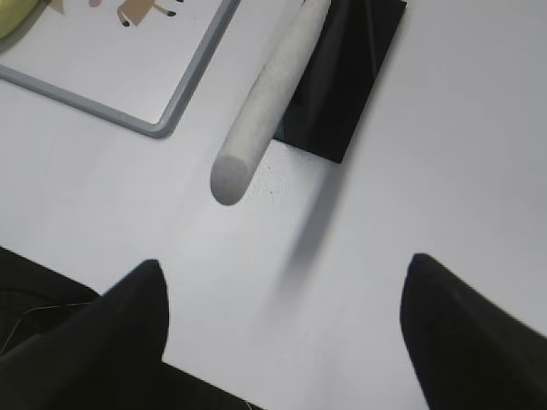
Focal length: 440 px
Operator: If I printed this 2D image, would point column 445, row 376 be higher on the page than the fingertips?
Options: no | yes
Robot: no
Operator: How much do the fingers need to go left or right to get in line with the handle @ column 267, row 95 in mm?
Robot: 7 millimetres left
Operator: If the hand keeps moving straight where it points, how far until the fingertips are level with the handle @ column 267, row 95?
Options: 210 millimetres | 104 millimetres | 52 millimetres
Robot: 104 millimetres
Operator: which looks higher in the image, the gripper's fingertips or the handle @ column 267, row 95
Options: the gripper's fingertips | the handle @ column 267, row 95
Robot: the handle @ column 267, row 95
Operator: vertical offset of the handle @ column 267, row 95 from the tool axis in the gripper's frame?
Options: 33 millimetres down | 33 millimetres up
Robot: 33 millimetres up
